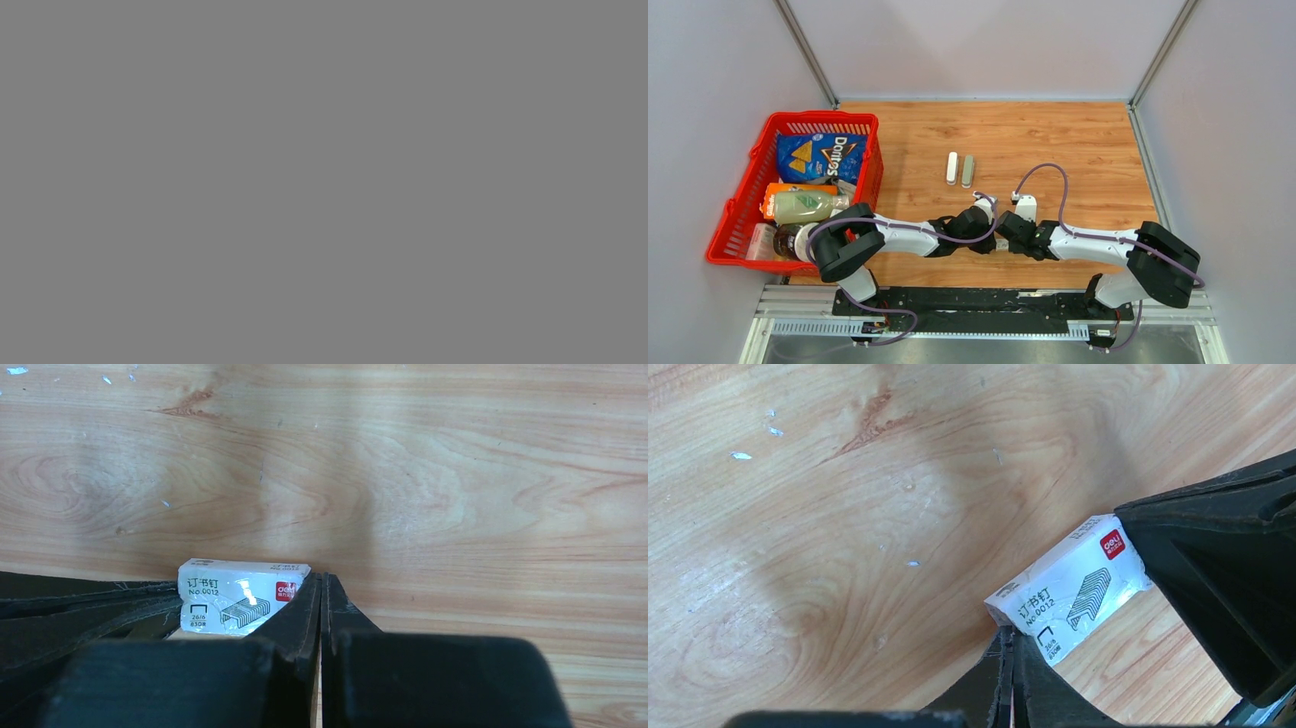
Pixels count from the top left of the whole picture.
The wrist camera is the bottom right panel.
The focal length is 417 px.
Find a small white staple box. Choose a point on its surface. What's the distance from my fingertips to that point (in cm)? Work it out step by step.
Where the fingertips would meet: pixel (1011, 634), depth ≈ 14.9 cm
Small white staple box: pixel (1072, 592), depth ≈ 14.1 cm
Forward = object depth - fingertip depth = 14.1 - 14.9 = -0.8 cm
Right of the fingertips ≈ 2.1 cm
Down from the fingertips ≈ -1.5 cm
Straight-line distance = sqrt(forward^2 + right^2 + down^2) = sqrt((-0.8)^2 + 2.1^2 + (-1.5)^2) = 2.7 cm
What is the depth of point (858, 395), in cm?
11.9
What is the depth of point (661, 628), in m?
0.108
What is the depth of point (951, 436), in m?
0.133
